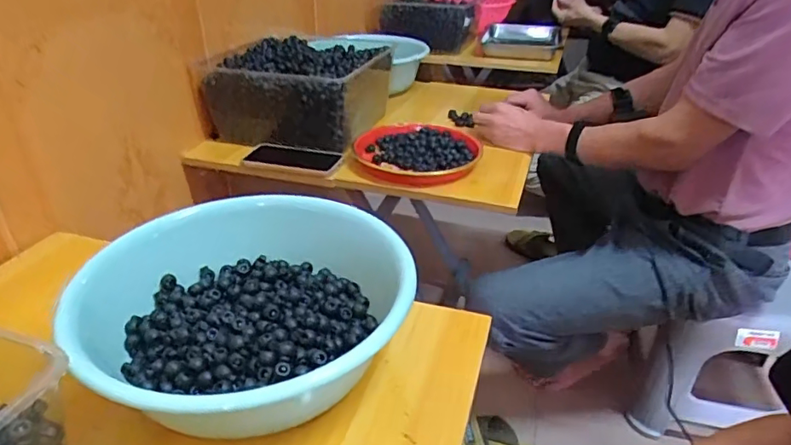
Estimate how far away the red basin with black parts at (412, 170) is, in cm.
93.7
